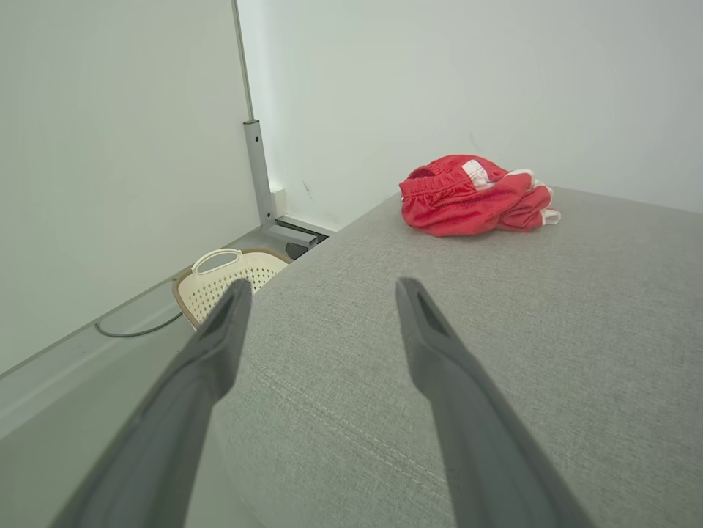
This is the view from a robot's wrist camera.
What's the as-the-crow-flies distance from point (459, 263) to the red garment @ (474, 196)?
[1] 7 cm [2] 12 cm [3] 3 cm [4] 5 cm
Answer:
1
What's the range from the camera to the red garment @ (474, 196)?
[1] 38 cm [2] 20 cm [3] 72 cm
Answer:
1
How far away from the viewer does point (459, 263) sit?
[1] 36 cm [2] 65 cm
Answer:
1
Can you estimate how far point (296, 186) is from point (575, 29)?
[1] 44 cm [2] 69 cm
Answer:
2
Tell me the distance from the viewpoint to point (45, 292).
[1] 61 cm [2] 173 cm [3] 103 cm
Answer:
1
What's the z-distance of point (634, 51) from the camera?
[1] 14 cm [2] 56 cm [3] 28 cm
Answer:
2
